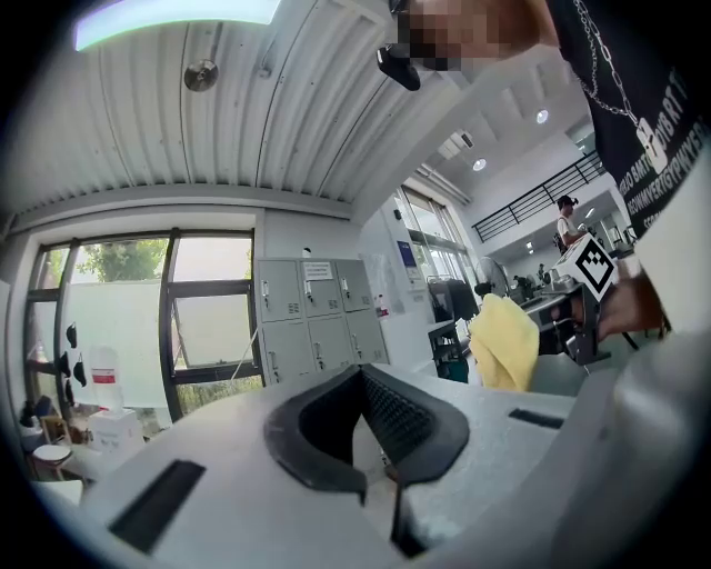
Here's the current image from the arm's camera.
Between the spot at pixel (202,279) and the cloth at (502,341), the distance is 7 feet.
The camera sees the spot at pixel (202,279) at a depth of 5 feet.
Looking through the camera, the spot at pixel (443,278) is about 12 feet away.
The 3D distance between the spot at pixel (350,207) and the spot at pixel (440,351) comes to 8 feet.
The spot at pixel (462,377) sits 5 feet from the camera.
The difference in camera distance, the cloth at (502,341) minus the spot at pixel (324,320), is -3 feet.
